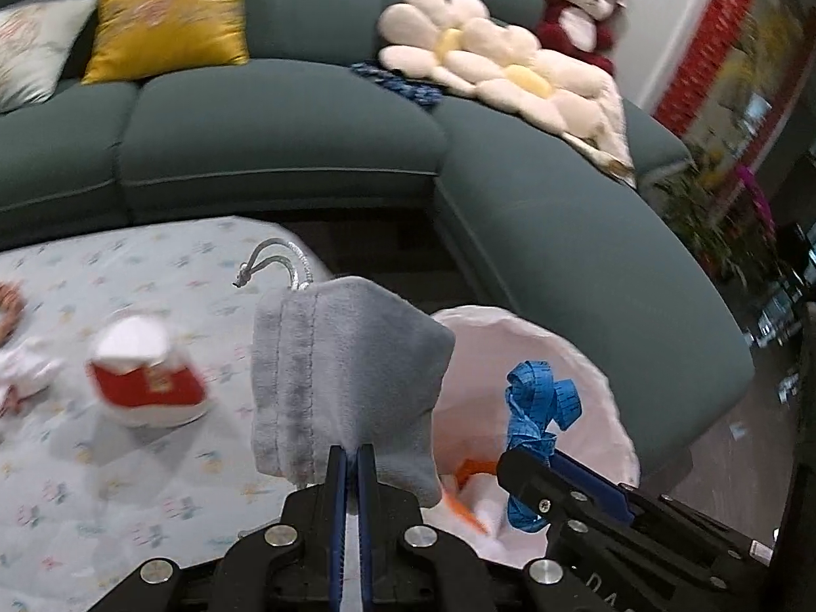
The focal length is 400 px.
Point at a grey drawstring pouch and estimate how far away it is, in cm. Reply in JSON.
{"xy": [348, 365], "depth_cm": 12.5}
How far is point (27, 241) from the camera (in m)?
0.61
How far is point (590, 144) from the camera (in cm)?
95.5
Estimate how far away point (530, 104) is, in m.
0.94
